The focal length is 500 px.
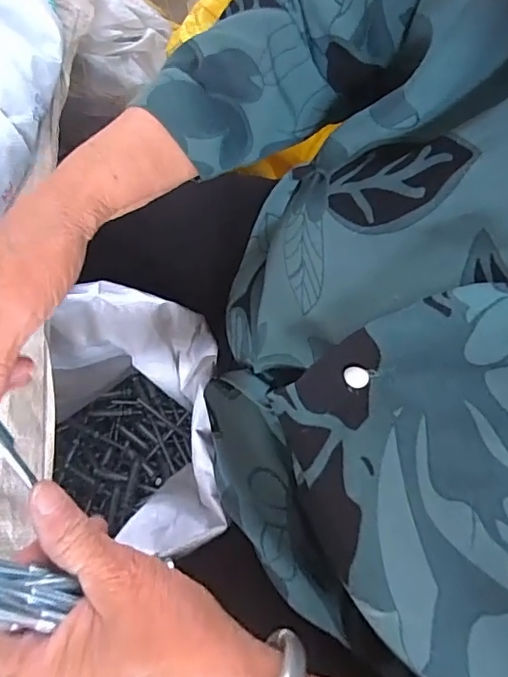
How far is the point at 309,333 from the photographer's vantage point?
11.06 inches

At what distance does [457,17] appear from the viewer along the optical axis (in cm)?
19.2

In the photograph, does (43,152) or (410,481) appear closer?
(410,481)

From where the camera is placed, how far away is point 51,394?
1.203 ft

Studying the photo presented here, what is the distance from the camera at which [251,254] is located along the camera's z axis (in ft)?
1.362

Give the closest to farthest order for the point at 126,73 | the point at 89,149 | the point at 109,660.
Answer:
the point at 109,660 → the point at 89,149 → the point at 126,73

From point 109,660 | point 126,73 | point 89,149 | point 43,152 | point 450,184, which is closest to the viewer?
point 450,184

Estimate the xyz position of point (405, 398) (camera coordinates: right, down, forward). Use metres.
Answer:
(0.063, 0.021, 0.238)

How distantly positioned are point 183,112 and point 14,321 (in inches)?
6.09

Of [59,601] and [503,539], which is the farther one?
[59,601]

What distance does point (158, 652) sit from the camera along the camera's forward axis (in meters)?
0.243

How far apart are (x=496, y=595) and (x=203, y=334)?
32.0 cm

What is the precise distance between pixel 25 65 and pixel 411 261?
355 mm

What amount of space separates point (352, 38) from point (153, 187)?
0.146 metres

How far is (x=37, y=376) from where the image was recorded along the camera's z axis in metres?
0.365

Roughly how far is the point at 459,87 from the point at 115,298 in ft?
1.048

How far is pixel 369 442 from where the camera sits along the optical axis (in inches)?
10.07

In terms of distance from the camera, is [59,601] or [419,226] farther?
[59,601]

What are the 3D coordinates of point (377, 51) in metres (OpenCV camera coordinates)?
(0.070, -0.160, 0.253)

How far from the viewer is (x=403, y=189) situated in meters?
0.238

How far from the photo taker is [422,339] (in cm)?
21.9

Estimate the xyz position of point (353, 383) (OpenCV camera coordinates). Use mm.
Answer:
(45, 16, 255)

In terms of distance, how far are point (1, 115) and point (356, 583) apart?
0.379m
